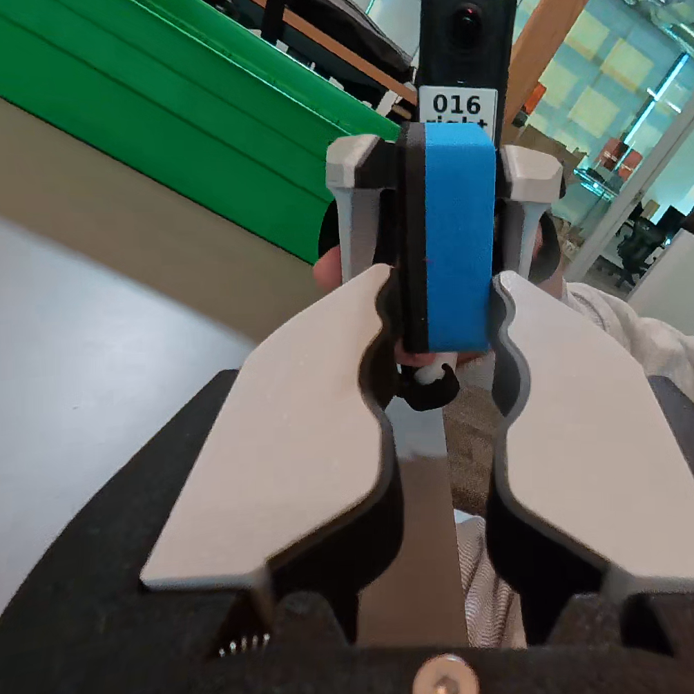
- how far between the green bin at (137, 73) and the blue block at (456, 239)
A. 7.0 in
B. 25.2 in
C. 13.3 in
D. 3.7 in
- C
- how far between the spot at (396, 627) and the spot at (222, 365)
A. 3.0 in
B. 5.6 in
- B
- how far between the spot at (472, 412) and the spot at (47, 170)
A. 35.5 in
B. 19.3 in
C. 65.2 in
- C
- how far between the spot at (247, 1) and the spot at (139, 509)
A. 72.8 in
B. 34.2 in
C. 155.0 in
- A
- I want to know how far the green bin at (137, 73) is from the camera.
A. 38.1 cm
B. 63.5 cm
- A
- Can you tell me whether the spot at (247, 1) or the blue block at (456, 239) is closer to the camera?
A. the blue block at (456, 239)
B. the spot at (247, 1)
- A
